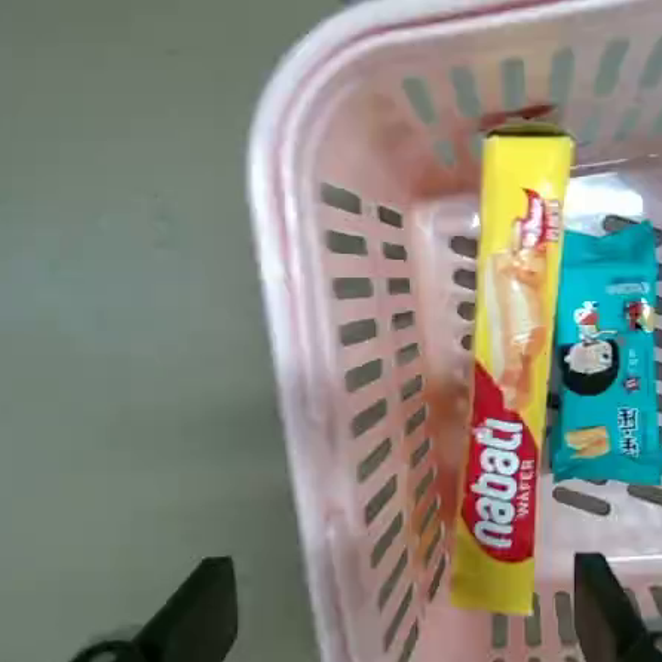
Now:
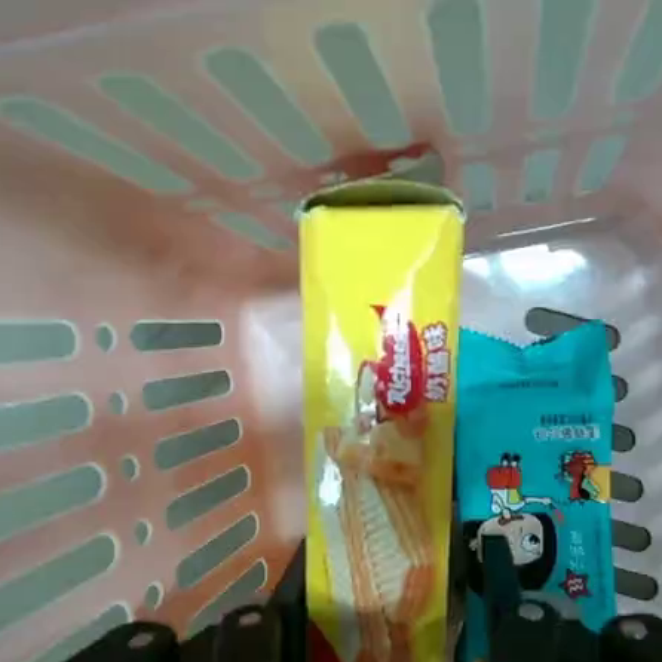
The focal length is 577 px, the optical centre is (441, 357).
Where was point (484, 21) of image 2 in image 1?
[632, 46]
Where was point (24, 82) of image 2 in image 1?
[427, 67]
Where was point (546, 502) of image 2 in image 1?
[614, 332]
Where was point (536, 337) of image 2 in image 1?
[609, 232]
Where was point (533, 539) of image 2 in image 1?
[605, 356]
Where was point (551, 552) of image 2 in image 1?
[616, 363]
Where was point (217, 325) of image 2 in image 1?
[401, 216]
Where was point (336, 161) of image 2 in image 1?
[523, 109]
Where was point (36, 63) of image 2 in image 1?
[440, 60]
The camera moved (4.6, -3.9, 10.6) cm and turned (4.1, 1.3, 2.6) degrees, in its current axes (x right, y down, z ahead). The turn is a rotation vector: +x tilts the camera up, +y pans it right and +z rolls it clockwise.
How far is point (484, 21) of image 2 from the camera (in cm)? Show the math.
Same point in image 1: (632, 46)
Lens distortion: small
With the camera's turn undone = (632, 46) rotated by (-4.1, -1.3, -2.6) degrees = (598, 92)
Disparity in x = 598 − 484 = 114 px
Pixels from centre = 598 − 441 = 157 px
Depth = (focal length × move right − pixels from centre × move ahead) / disparity = (577 × 4.6 − 157 × 10.6) / 114 = (2654.2 − 1664.2) / 114 = 990 / 114 = 8.7 cm
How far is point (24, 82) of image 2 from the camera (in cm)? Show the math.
Same point in image 1: (427, 67)
Lens distortion: small
With the camera's turn undone = (427, 67) rotated by (-4.1, -1.3, -2.6) degrees = (403, 118)
Disparity in x = 403 − 24 = 379 px
Pixels from centre = 403 − 441 = -38 px
Depth = (focal length × move right − pixels from centre × move ahead) / disparity = (577 × 4.6 − (-38) × 10.6) / 379 = (2654.2 − (-402.8)) / 379 = 3057 / 379 = 8.1 cm
